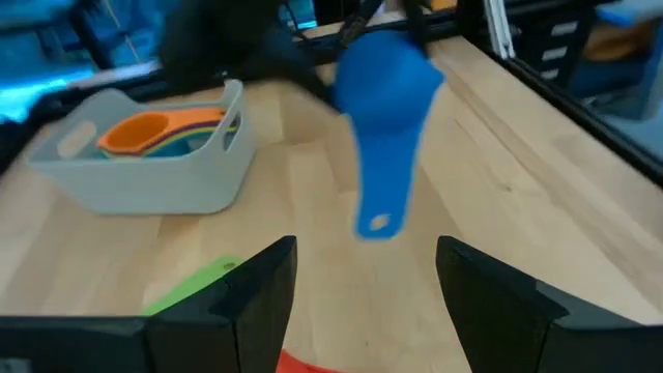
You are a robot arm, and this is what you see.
(1) Camera view: the pale grey basket at (188, 184) left or right of the gripper?
Solution: The pale grey basket at (188, 184)? left.
(2) Suppose you drive the end effector forward by 40 centimetres. Would you still come up short of the pale grey basket at (188, 184)?
Solution: no
